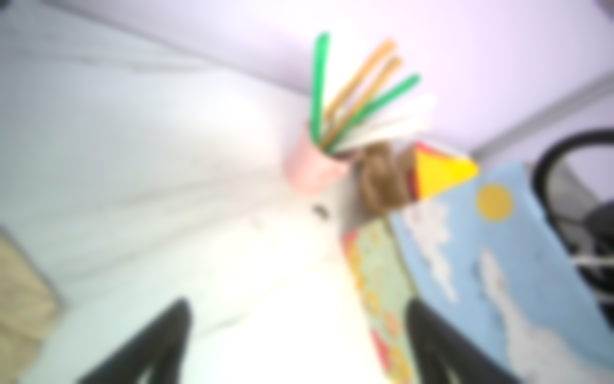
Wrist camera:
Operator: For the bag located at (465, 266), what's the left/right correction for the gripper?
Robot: 6.5 inches right
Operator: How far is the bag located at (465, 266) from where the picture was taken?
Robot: 8.5 inches
